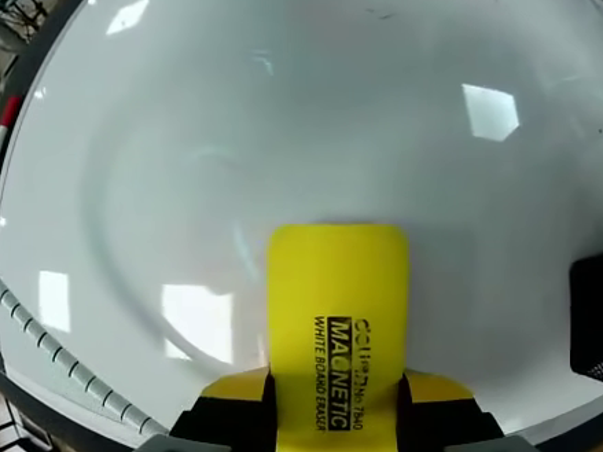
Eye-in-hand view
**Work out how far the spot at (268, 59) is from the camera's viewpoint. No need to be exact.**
About 145 mm

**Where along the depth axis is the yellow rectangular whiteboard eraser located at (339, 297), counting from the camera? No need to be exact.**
About 88 mm

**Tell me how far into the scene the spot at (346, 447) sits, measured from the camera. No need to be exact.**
About 81 mm

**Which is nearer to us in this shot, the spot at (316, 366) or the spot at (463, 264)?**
The spot at (316, 366)

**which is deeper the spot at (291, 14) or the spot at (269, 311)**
The spot at (291, 14)

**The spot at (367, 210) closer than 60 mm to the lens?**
No

